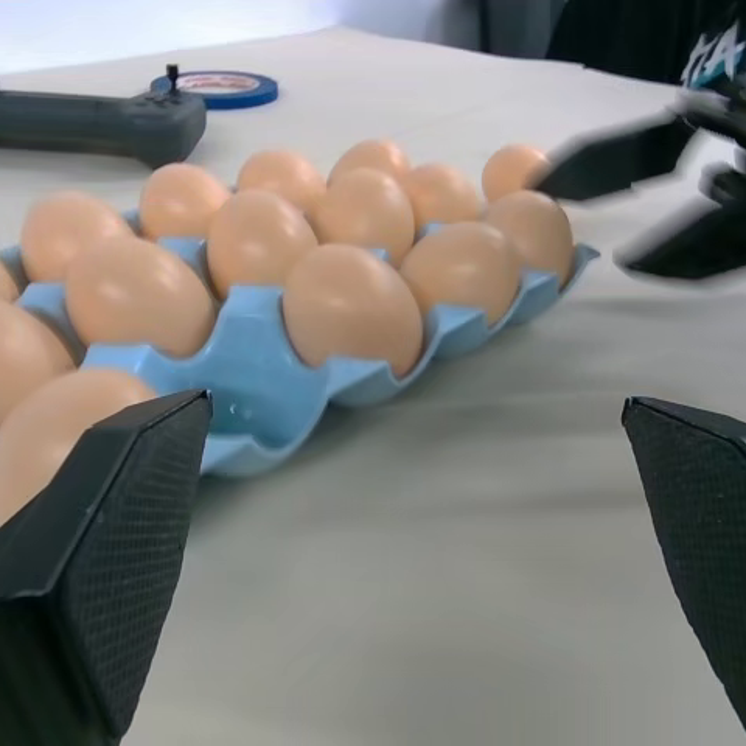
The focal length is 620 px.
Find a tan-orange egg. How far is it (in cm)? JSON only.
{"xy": [350, 306], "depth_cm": 18.1}
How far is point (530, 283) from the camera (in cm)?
22.7
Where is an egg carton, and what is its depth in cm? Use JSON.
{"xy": [271, 400], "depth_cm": 19.1}
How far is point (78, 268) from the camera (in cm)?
18.4
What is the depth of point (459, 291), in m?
0.21
